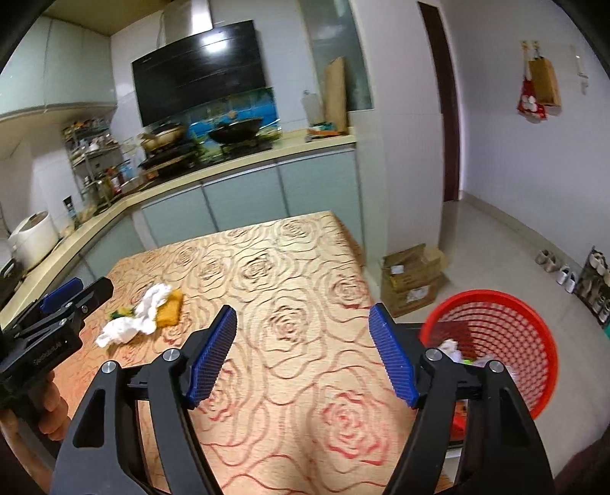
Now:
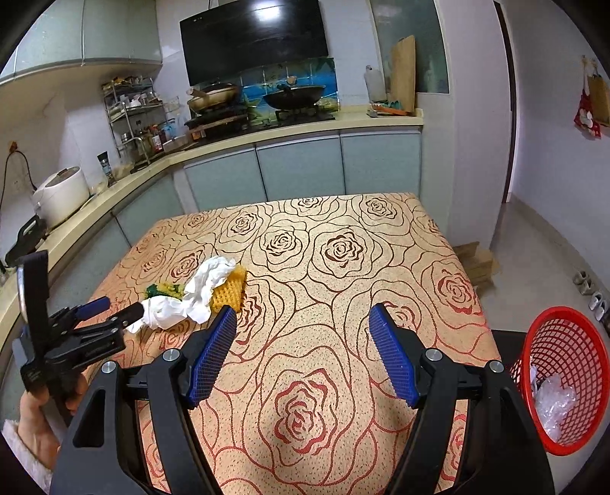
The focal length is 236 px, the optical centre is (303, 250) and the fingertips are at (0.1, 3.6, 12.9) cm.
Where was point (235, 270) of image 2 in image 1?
[173, 293]
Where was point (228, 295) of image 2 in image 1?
[168, 312]
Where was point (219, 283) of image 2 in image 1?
[160, 303]
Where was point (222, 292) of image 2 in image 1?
[164, 310]
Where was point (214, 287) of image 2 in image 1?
[157, 306]
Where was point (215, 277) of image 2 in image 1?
[158, 299]
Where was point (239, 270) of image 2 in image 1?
[177, 293]
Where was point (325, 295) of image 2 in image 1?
[238, 306]
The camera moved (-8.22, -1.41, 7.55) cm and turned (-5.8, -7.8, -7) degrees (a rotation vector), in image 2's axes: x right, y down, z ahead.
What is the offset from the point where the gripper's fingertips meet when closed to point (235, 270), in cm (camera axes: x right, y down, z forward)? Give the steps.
Same point in image 1: (173, 293)
Lens distortion: too large to triangulate
Depth by eye ~ 29.4 cm
Right of the camera ~ -8.7 cm
Down from the camera ~ 2.7 cm
Offset = (right, down, depth) - fingertips = (-8.7, 2.7, 29.4) - (0.1, 3.6, 12.9) = (-8.8, -0.9, 16.5) cm
Between the fingers? no
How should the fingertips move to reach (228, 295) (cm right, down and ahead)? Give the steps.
Same point in image 1: (168, 312)
Lens distortion: too large to triangulate
Depth by eye ~ 26.3 cm
Right of the camera ~ -8.8 cm
Down from the camera ~ 5.3 cm
Offset = (right, down, depth) - fingertips = (-8.8, 5.3, 26.3) - (0.1, 3.6, 12.9) = (-8.9, 1.7, 13.4) cm
Between the fingers? no
